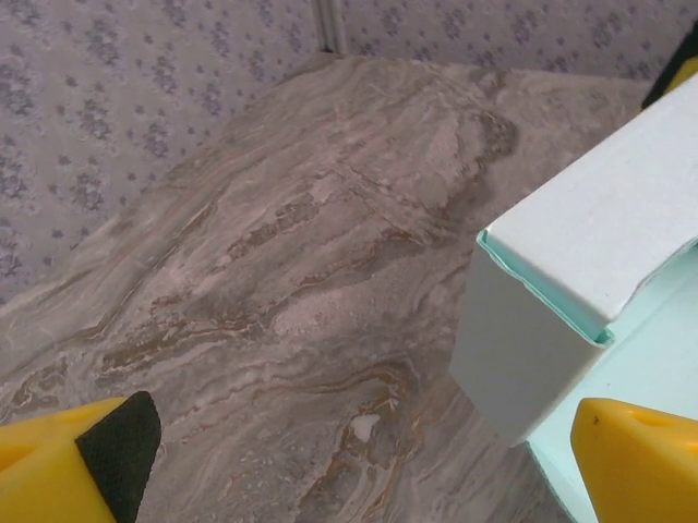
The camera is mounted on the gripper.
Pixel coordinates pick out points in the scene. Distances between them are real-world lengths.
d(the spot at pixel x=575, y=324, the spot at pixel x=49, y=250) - 568 millimetres
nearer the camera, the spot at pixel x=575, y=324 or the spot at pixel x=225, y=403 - The spot at pixel x=575, y=324
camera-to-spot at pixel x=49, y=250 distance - 495 millimetres
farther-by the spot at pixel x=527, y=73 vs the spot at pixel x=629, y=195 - 517 millimetres
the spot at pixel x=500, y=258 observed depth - 114 millimetres
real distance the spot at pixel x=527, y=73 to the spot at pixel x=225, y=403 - 609 millimetres
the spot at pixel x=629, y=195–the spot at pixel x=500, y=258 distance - 40 millimetres
